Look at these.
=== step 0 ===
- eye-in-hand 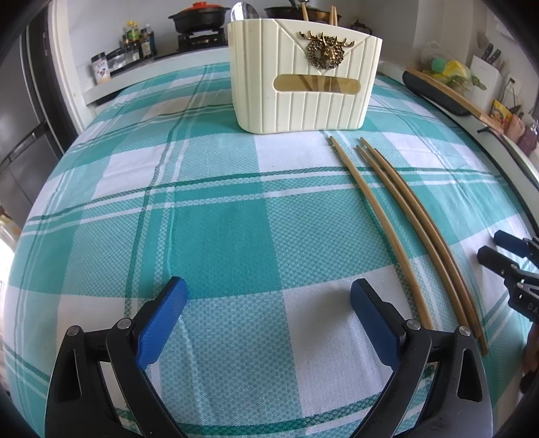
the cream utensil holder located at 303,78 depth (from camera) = 163mm
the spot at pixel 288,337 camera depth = 97mm
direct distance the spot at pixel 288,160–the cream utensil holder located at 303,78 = 86mm
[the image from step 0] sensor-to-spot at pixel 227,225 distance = 139mm
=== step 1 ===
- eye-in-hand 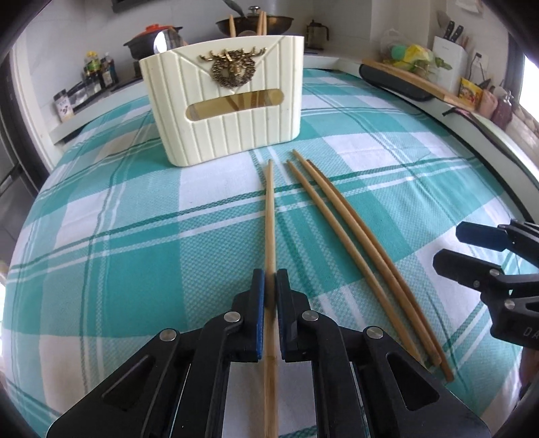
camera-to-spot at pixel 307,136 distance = 239mm
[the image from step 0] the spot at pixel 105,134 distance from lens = 244mm
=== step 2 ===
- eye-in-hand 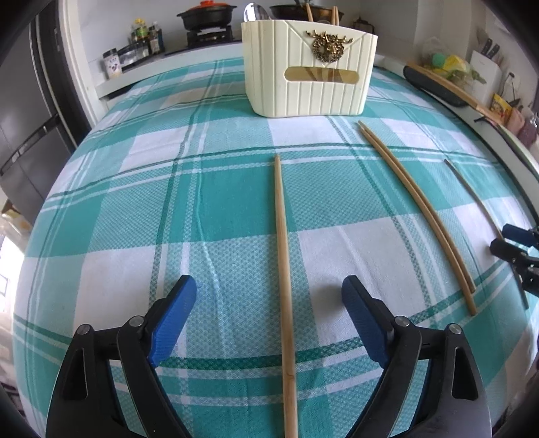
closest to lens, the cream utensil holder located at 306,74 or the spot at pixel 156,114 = the cream utensil holder located at 306,74
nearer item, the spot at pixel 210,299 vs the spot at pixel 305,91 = the spot at pixel 210,299
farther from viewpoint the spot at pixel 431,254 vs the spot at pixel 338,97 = the spot at pixel 338,97
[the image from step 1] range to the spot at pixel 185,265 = 135mm
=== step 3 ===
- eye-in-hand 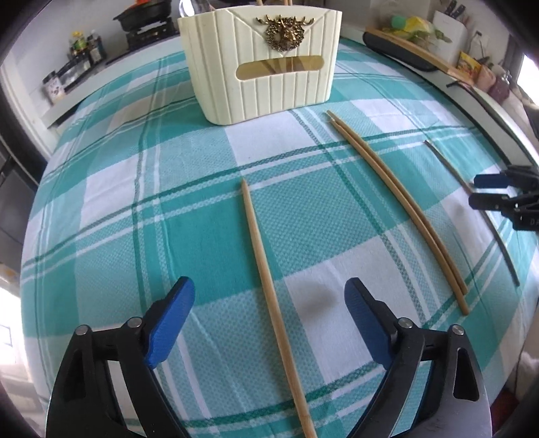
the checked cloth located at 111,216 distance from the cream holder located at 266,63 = 201mm
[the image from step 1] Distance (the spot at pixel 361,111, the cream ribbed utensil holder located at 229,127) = 257mm
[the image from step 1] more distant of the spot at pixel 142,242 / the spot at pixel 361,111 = the spot at pixel 361,111
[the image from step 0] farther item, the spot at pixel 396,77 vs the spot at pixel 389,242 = the spot at pixel 396,77
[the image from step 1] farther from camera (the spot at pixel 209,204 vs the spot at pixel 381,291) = the spot at pixel 209,204
